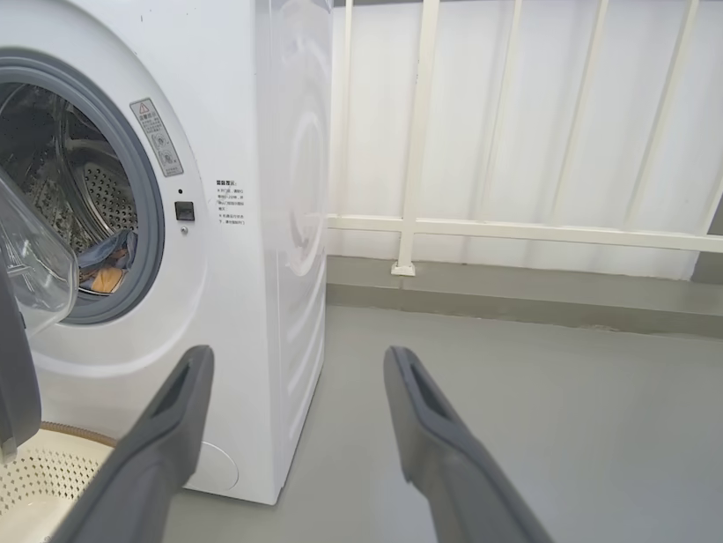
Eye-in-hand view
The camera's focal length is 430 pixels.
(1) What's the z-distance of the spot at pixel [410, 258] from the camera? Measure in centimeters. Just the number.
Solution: 122.7
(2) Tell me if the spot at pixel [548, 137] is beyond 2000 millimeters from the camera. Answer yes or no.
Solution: No
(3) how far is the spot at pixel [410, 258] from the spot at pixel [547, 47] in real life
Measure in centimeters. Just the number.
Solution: 57.4
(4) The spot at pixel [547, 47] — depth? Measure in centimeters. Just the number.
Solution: 106.7
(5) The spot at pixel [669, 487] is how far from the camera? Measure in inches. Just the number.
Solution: 27.7
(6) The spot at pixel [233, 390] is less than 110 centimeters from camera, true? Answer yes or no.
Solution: Yes
